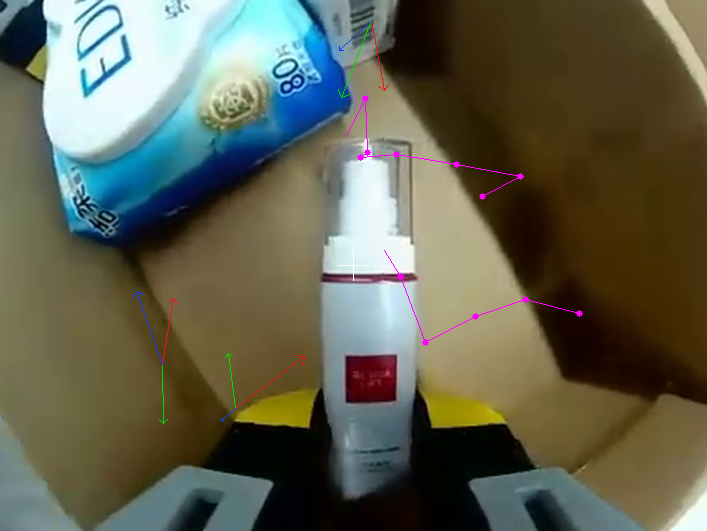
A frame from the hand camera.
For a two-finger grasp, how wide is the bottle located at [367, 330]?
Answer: 28 mm wide.
